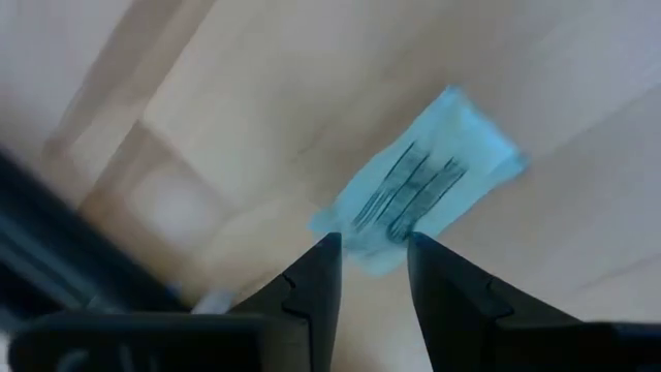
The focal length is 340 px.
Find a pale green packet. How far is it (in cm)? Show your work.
Location: (448, 160)
Endpoints: (349, 255), (491, 123)
Size in the image = √((491 - 349)² + (255 - 123)²) = 194 px
Real size ≈ 5.9 cm
Distance from the camera = focal length · real size / size in the image = 340 · 5.9 / 194 = 10.3 cm
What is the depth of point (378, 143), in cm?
9.6
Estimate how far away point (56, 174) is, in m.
0.119
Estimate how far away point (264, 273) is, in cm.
12.2
